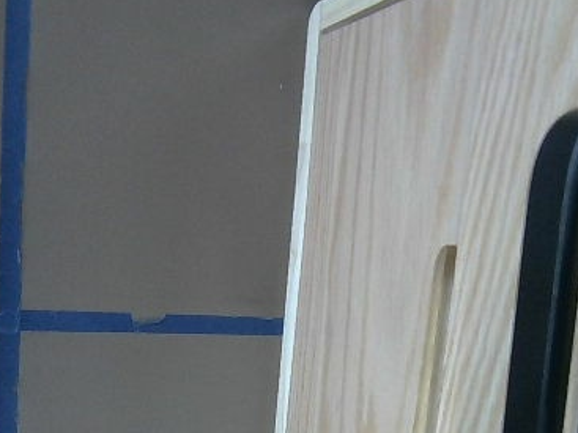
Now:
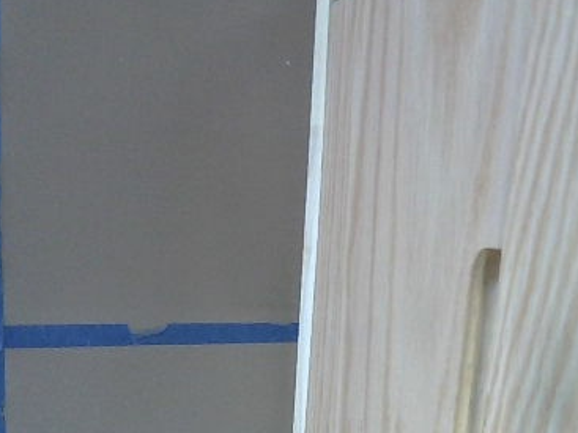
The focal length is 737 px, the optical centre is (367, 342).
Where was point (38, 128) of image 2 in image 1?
[59, 136]
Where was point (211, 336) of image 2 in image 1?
[205, 326]
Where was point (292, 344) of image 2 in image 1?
[276, 336]
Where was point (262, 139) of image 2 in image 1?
[256, 152]
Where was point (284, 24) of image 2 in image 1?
[278, 52]
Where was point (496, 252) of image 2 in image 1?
[454, 248]
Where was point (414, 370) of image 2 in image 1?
[385, 352]
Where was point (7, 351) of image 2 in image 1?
[22, 333]
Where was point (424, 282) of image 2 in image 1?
[395, 276]
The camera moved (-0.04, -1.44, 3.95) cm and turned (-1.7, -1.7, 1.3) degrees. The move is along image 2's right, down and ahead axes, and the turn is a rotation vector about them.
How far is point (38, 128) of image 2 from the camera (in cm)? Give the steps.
Same point in image 1: (59, 136)
Lens distortion: small
Without the rotation = (59, 136) rotated by (1.7, 1.7, -1.3) degrees = (77, 122)
Parallax in x = 77 - 38 = 39 px
Pixels from centre = 77 - 367 = -290 px
Depth = (focal length · move right - pixels from centre · move ahead) / parallax = (737 · (-0.04) - (-290) · 3.95) / 39 = (-29.48 - (-1145.5)) / 39 = 1116.02 / 39 = 28.6 cm
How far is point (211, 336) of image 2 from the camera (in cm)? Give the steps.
Same point in image 1: (205, 326)
Lens distortion: small
Without the rotation = (205, 326) rotated by (1.7, 1.7, -1.3) degrees = (227, 308)
Parallax in y = 308 - 336 = -28 px
Pixels from centre = 308 - 342 = -34 px
Depth = (focal length · move down - pixels from centre · move ahead) / parallax = (737 · (-1.44) - (-34) · 3.95) / (-28) = (-1061.28 - (-134.3)) / (-28) = -926.98 / (-28) = 33.1 cm
